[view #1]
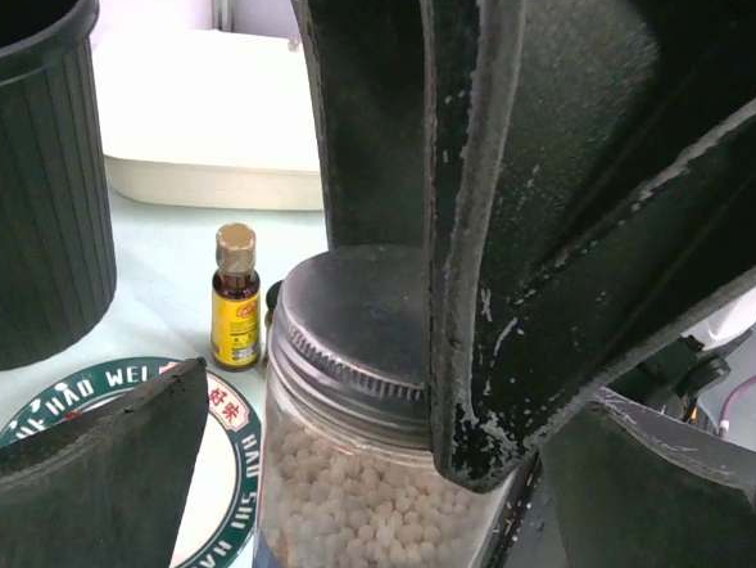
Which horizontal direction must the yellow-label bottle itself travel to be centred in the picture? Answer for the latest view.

right

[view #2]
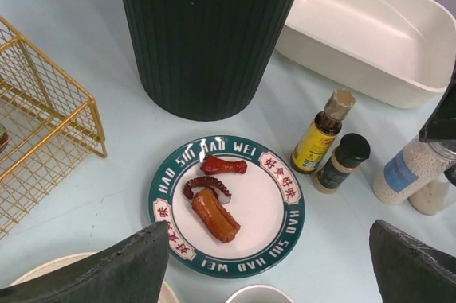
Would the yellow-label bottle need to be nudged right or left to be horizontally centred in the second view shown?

left

